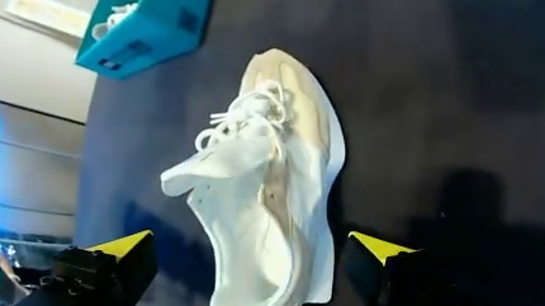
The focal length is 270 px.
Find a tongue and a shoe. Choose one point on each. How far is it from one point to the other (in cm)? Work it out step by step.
Tongue: pixel (231, 158), depth ≈ 17.4 cm
Shoe: pixel (260, 175), depth ≈ 18.9 cm
Offset in the image plane ≈ 2.4 cm
Depth offset = 18.9 − 17.4 = 1.5 cm
Total distance = √(offset in the image plane² + depth offset²) = √(2.4² + 1.5²) = 2.8 cm
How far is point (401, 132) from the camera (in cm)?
23.6
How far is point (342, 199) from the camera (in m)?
0.26
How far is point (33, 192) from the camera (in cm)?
139.4
